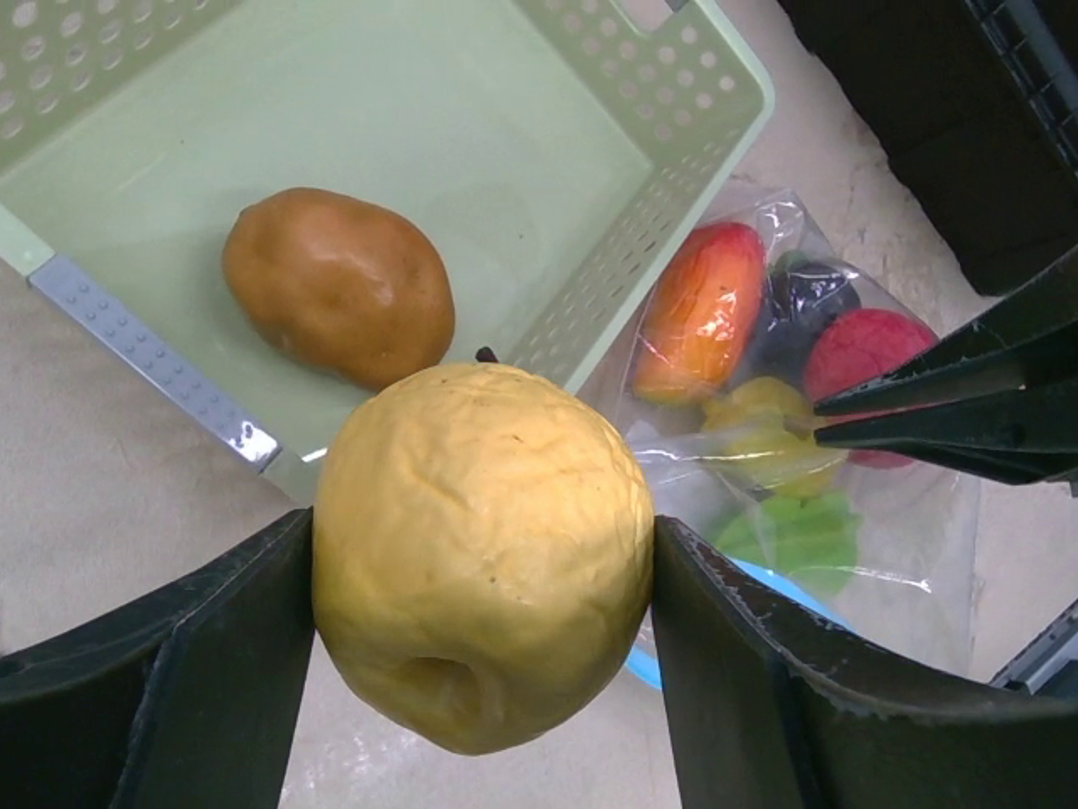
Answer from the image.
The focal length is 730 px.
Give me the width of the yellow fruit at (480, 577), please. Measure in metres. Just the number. 0.059
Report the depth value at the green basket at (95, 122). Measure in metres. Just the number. 0.276
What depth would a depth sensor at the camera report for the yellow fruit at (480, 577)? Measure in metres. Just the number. 0.112
